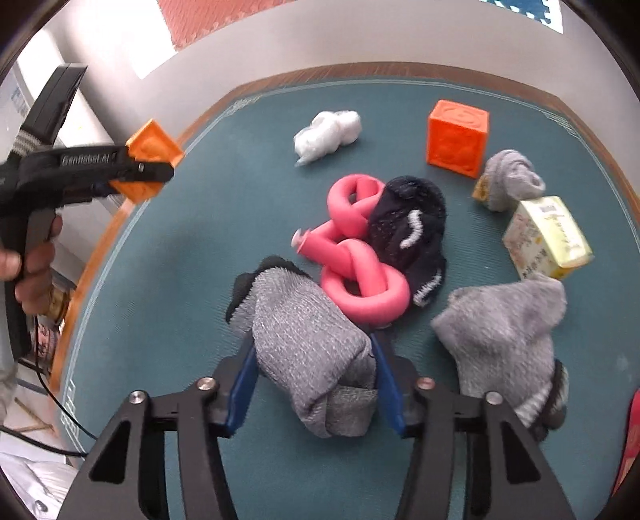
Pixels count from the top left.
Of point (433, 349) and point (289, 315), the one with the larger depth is point (433, 349).
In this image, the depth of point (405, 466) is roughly 99 millimetres.
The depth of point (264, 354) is 97 millimetres.
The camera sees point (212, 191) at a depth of 267 millimetres.
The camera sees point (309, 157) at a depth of 227 millimetres.
